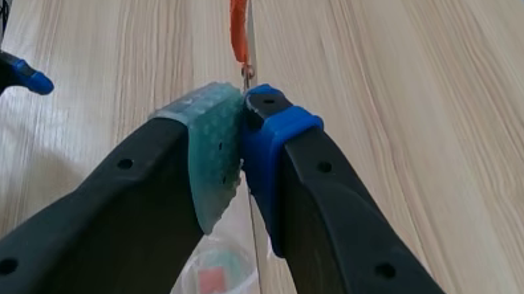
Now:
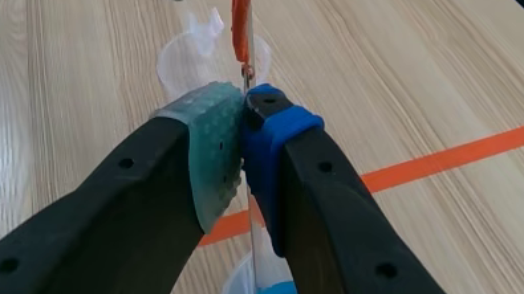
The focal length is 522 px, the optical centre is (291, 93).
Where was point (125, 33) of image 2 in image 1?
[132, 118]
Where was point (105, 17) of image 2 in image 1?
[115, 92]
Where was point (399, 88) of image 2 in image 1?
[441, 256]
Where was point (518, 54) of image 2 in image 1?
out of view
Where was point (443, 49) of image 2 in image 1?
[508, 205]
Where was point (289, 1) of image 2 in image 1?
[330, 102]
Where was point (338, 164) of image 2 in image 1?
on the gripper
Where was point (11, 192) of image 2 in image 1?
out of view
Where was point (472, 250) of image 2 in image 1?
out of view
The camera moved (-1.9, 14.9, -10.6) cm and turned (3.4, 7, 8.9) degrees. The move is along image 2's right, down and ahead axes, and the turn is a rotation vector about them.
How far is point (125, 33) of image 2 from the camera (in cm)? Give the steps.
Same point in image 1: (132, 118)
Lens distortion: small
Without the rotation = (132, 118) rotated by (-3.4, -7, -8.9) degrees = (67, 182)
Shift in y = 182 - 33 = 149 px
Pixels from centre = 182 - 93 = 89 px
Depth = (focal length * move down - pixels from centre * move ahead) / shift = (522 * 14.9 - 89 * (-10.6)) / 149 = (7777.8 - (-943.4)) / 149 = 8721.2 / 149 = 58.5 cm
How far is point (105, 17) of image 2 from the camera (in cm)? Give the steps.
Same point in image 1: (115, 92)
Lens distortion: small
Without the rotation = (115, 92) rotated by (-3.4, -7, -8.9) degrees = (45, 158)
Shift in y = 158 - 17 = 141 px
Pixels from centre = 158 - 93 = 65 px
Depth = (focal length * move down - pixels from centre * move ahead) / shift = (522 * 14.9 - 65 * (-10.6)) / 141 = (7777.8 - (-689)) / 141 = 8466.8 / 141 = 60.0 cm
